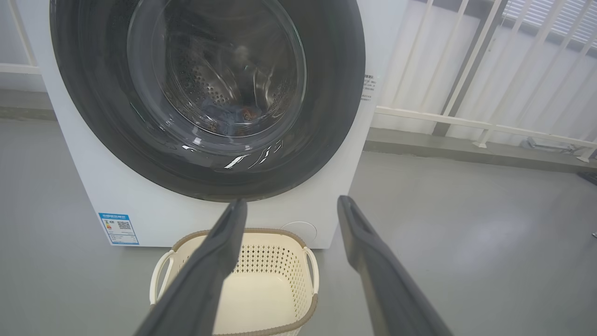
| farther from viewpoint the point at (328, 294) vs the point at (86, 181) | The point at (328, 294) |
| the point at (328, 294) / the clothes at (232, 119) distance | 46.5 centimeters |
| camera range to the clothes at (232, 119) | 45.7 centimeters |
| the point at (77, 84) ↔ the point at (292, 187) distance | 37.7 centimeters |
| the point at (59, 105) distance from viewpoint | 36.0 centimeters |
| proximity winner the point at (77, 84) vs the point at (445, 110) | The point at (77, 84) |
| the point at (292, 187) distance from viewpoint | 46.3 centimeters |
